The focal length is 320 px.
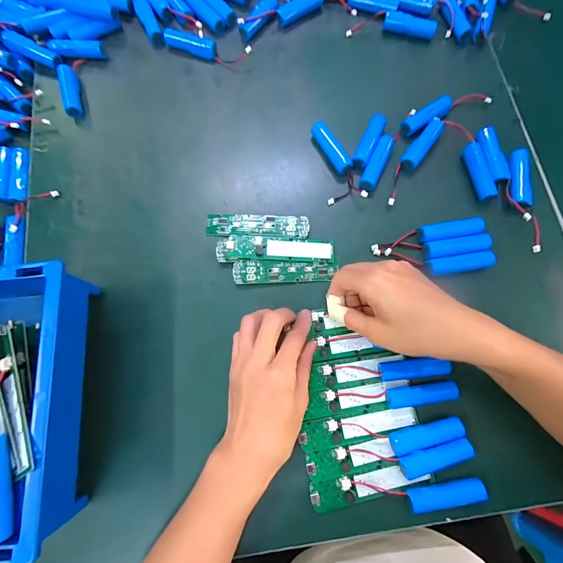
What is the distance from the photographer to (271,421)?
0.27 m

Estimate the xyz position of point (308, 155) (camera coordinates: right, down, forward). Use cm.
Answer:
(3.3, -15.4, 38.5)

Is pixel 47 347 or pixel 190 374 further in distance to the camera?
pixel 190 374

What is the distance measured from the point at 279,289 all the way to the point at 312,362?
91mm

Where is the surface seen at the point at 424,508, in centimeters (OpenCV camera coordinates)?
(12.5, 19.9, 27.7)

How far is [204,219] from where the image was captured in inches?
14.33

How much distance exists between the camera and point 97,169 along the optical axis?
379 millimetres

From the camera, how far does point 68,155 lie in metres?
0.38

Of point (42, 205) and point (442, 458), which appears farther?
point (42, 205)

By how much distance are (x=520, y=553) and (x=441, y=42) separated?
697mm

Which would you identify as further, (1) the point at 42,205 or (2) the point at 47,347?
(1) the point at 42,205

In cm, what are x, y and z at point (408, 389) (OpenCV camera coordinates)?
(12.1, 10.3, 30.2)

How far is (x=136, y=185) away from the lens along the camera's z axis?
14.90 inches

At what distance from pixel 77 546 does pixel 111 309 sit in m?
0.23

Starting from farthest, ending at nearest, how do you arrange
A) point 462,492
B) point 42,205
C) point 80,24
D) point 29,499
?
1. point 80,24
2. point 42,205
3. point 462,492
4. point 29,499

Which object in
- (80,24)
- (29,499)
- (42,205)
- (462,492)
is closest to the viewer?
(29,499)

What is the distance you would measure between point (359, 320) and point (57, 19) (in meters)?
0.53

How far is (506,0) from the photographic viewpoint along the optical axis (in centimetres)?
42.6

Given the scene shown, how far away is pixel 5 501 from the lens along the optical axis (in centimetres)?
21.9

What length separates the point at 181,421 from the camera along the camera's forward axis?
0.31 meters

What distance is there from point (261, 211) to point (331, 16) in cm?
30.0

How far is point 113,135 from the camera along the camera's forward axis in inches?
15.36

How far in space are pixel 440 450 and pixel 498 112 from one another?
15.63 inches
